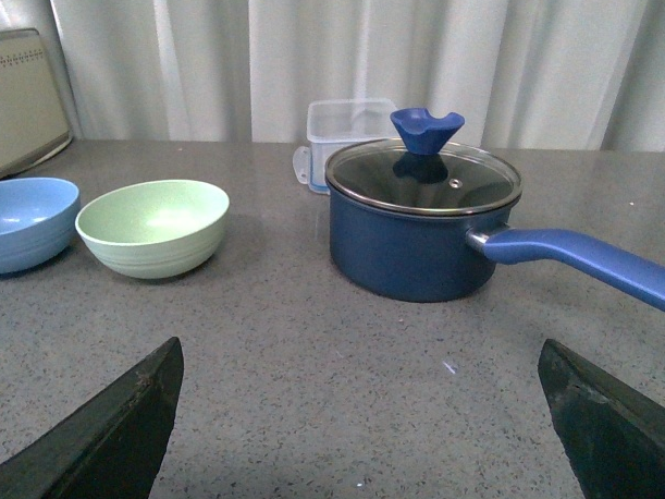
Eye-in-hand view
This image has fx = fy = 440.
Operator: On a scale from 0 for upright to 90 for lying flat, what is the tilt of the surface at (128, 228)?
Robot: Approx. 32 deg.
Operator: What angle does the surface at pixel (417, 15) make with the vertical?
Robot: Approx. 2 deg.
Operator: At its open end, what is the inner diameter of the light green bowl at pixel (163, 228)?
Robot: Approx. 12 cm.
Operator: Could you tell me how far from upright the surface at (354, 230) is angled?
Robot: Approx. 6 deg.
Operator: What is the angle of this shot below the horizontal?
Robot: Approx. 30 deg.
